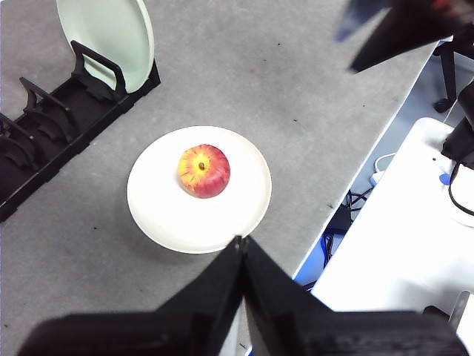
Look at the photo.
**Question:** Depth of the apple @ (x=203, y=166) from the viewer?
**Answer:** It's about 46.2 centimetres away.

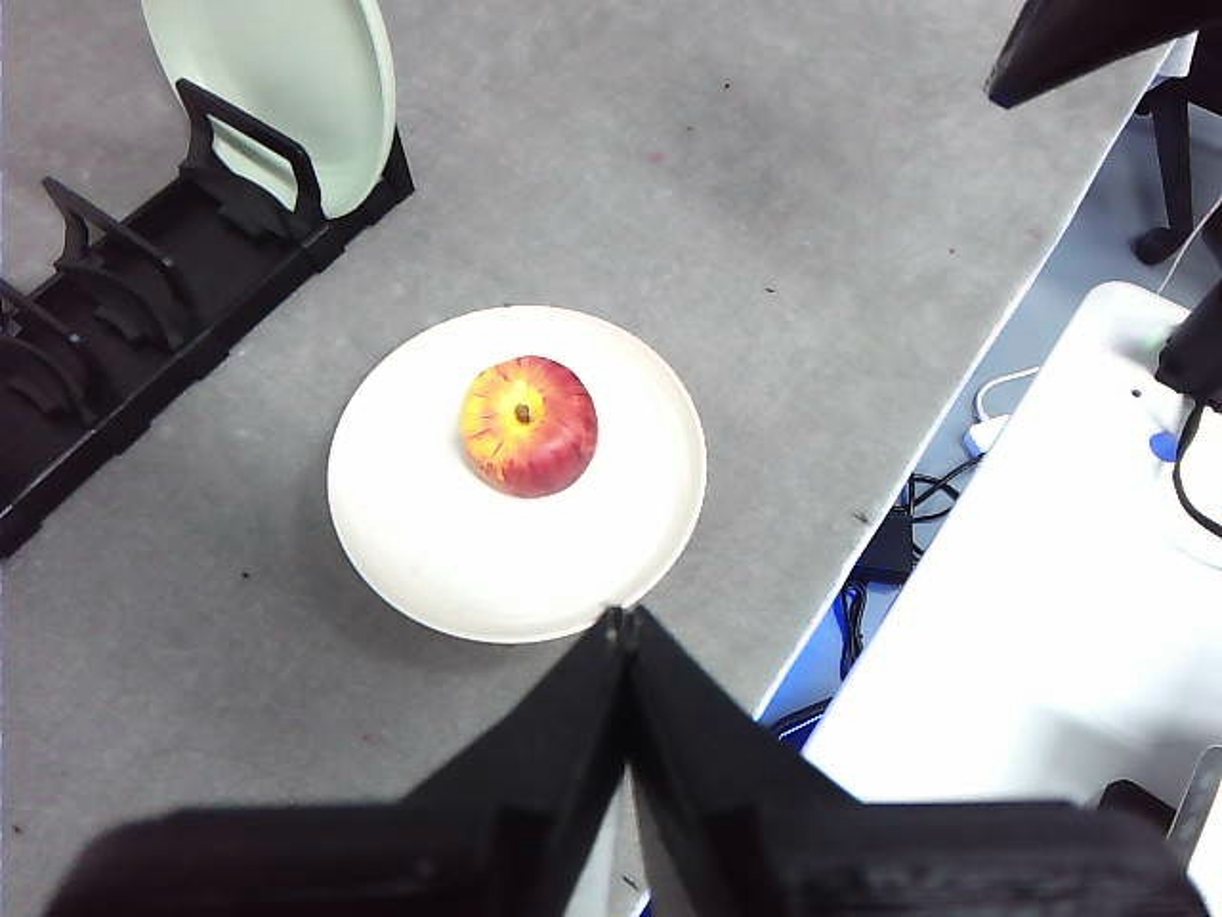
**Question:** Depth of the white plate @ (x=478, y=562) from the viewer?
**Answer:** It's about 45.5 centimetres away.

